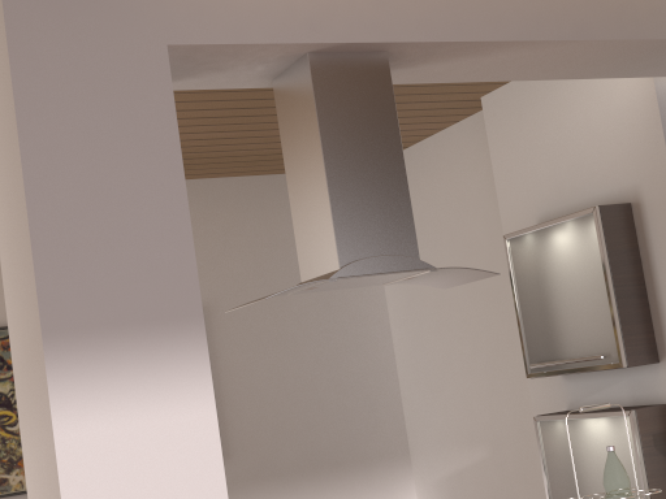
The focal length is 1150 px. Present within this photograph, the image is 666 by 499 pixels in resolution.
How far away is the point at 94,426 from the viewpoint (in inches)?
104

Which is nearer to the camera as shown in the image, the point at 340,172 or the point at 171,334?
the point at 171,334

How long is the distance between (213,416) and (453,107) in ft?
9.37

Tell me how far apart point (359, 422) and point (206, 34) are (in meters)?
3.61

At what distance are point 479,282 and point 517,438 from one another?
75 cm

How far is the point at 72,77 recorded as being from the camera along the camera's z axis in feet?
9.04

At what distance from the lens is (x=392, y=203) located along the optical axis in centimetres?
317

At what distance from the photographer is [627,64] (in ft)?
12.6

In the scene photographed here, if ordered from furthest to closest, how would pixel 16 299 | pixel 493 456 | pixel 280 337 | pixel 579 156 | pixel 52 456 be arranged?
pixel 280 337, pixel 493 456, pixel 579 156, pixel 16 299, pixel 52 456

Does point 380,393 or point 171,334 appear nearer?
point 171,334

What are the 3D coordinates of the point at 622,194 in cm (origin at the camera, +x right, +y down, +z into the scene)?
(108, -21, 442)

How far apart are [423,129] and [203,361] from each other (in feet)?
10.2

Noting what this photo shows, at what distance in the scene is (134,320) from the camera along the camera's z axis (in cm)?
272

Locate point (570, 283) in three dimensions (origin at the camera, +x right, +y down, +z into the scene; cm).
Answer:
(90, 13, 447)

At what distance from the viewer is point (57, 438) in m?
2.59

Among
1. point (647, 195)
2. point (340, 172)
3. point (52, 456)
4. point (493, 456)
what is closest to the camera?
point (52, 456)

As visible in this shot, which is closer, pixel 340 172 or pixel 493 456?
pixel 340 172

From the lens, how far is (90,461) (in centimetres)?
262

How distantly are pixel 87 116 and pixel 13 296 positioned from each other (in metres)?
0.51

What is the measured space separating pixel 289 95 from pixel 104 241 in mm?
798

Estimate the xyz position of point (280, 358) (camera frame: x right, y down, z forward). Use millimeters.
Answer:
(-279, 572, 6057)

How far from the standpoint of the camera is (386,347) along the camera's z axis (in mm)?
6345

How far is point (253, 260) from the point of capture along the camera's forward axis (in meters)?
6.09
